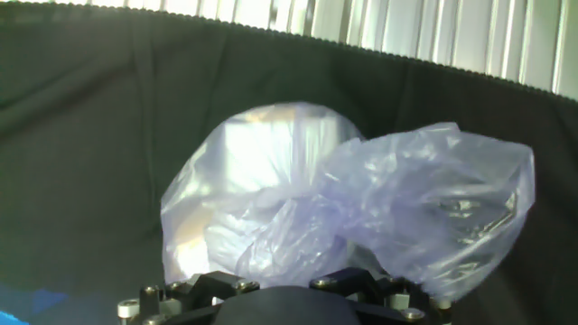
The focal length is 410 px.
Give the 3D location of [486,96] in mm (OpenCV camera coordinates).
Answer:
(214, -69, 450)

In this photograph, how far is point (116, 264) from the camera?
43.0cm

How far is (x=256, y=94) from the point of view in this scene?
1.458 feet

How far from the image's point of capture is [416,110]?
44.6cm

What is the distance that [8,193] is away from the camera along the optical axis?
1.410 ft

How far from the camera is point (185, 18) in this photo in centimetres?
44.6

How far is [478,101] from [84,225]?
443mm

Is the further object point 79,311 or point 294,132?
point 79,311

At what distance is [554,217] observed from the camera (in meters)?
0.443

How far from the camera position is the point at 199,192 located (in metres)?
0.331

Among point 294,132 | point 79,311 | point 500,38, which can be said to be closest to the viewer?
point 294,132

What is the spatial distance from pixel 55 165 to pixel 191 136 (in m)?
0.144

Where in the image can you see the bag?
[343,217]

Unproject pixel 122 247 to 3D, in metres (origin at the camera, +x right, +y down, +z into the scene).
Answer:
(-0.178, 0.094, 0.432)

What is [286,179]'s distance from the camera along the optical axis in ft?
1.065

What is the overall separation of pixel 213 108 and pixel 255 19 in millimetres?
109

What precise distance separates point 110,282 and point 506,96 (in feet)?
1.539

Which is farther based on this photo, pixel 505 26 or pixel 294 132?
pixel 505 26
